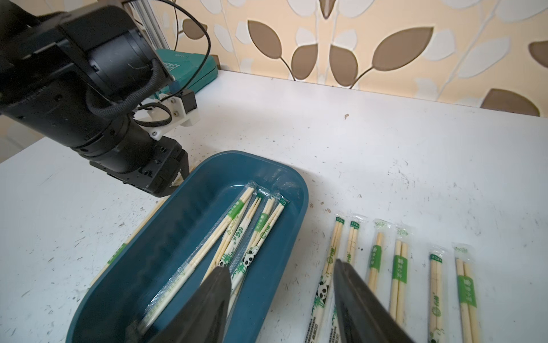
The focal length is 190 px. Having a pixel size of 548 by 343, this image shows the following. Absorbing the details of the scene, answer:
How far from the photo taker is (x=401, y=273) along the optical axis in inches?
8.77

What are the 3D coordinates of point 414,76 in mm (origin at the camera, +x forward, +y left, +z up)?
(433, -308, 193)

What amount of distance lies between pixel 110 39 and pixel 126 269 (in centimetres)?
21.3

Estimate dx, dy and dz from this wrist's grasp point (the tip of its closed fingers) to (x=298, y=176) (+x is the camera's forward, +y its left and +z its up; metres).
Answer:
(0.147, -0.025, 0.041)

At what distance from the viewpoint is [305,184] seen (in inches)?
9.18

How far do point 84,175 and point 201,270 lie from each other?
33.2 cm

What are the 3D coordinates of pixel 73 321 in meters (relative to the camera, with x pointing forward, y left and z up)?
(0.177, 0.190, -0.132)

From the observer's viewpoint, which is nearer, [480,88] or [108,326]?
[108,326]

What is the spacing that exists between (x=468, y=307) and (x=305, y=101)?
16.33 inches

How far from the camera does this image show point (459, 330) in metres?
0.191

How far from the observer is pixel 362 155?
0.346m

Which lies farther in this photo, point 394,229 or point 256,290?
point 394,229

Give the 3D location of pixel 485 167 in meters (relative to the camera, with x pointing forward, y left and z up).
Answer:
(0.308, -0.332, 0.001)

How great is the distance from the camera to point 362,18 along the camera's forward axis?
1.333 ft

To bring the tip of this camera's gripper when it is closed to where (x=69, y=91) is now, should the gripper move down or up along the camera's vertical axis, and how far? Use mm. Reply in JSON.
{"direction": "up", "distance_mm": 108}

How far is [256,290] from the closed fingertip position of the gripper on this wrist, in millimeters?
158

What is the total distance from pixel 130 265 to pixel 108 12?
228 millimetres

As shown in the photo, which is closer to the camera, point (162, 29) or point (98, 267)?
point (98, 267)

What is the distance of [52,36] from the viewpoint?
0.443 feet

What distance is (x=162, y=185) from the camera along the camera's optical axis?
243 mm

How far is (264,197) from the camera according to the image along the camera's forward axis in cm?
30.2

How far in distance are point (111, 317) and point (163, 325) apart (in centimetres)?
5.3

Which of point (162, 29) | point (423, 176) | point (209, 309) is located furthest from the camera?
point (162, 29)

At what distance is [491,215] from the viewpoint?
0.259m

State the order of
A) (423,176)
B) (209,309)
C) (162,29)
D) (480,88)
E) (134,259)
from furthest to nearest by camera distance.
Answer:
1. (162,29)
2. (480,88)
3. (423,176)
4. (134,259)
5. (209,309)

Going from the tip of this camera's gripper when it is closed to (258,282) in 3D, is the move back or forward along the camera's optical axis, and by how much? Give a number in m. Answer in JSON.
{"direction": "forward", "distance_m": 0.137}

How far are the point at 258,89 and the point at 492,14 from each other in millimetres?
471
